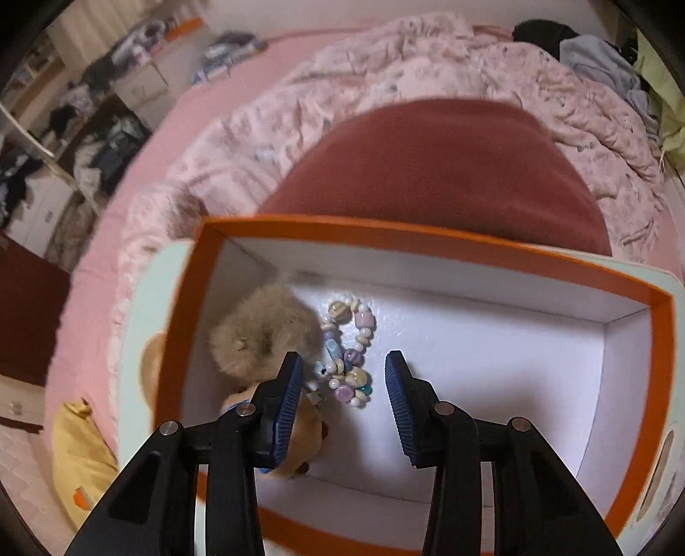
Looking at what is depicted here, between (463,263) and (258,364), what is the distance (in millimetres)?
118

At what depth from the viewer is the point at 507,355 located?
0.405 feet

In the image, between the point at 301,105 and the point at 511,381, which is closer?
the point at 511,381

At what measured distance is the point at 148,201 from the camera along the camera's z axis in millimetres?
302

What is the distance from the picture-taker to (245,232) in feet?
0.459

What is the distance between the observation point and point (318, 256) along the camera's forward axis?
147mm

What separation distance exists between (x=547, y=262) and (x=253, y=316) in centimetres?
15.3

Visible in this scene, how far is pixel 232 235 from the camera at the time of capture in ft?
0.477

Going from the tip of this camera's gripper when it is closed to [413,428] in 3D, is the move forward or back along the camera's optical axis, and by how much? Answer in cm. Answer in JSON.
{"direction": "back", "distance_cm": 6.4}

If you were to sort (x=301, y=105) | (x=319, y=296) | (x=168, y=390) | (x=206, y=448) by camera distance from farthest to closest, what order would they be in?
(x=301, y=105)
(x=319, y=296)
(x=168, y=390)
(x=206, y=448)

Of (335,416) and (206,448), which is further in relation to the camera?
(335,416)

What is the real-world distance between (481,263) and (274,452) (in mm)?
113

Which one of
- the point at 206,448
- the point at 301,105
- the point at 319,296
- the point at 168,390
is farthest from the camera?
the point at 301,105

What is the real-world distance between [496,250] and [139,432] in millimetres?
312

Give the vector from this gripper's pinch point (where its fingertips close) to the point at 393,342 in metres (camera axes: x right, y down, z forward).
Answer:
(0.029, -0.003, 0.014)

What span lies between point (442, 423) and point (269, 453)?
50mm

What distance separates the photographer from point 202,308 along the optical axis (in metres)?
0.136

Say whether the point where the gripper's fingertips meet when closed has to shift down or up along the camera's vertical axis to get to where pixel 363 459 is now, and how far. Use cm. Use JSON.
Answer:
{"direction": "down", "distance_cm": 6.0}

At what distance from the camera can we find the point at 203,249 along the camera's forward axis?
0.137 m

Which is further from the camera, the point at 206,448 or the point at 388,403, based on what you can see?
the point at 388,403

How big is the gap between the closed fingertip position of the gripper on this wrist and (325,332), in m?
0.028

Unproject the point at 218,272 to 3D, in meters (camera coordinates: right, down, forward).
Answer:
(-0.073, -0.007, 0.146)

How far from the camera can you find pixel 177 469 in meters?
0.048

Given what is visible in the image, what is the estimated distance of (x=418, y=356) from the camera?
0.448ft

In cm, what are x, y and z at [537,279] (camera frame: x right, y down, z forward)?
(9.8, -0.2, 10.4)

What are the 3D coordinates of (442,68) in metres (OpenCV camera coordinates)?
(0.200, -0.420, 0.354)

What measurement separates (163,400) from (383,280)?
0.474ft
